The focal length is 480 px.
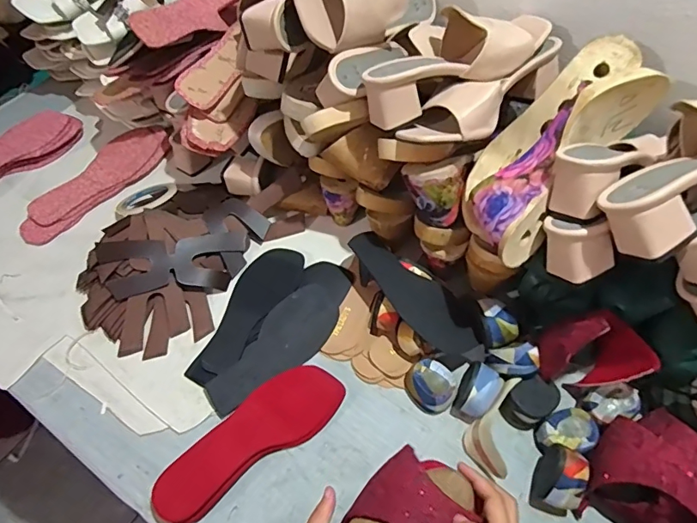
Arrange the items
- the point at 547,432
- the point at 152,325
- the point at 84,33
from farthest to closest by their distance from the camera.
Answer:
1. the point at 84,33
2. the point at 152,325
3. the point at 547,432

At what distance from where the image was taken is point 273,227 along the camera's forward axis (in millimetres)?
732

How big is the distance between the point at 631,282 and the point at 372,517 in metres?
0.37

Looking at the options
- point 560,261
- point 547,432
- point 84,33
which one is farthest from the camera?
point 84,33

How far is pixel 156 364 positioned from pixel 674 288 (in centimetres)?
59.9

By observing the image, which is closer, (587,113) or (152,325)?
(587,113)

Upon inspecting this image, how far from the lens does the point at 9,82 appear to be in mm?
1118

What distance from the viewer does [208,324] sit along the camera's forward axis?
648 mm

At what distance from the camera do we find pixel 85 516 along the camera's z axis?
3.908 ft

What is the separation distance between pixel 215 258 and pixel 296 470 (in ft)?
1.01

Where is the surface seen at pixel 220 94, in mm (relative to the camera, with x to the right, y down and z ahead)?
(-187, -241, 683)

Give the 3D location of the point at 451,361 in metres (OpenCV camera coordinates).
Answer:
(0.131, 0.129, 0.639)

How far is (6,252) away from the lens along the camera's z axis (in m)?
0.70

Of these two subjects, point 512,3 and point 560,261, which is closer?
point 560,261

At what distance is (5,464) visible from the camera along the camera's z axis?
4.103 feet

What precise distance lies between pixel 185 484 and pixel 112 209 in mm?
465

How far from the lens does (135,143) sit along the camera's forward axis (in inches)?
32.38

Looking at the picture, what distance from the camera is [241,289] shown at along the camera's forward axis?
2.216 feet

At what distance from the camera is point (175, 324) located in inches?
25.27

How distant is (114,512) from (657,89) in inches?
55.60

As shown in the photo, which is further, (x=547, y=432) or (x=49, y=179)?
(x=49, y=179)

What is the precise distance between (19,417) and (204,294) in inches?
40.68

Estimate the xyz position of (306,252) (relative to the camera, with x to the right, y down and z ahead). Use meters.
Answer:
(-0.065, -0.014, 0.713)
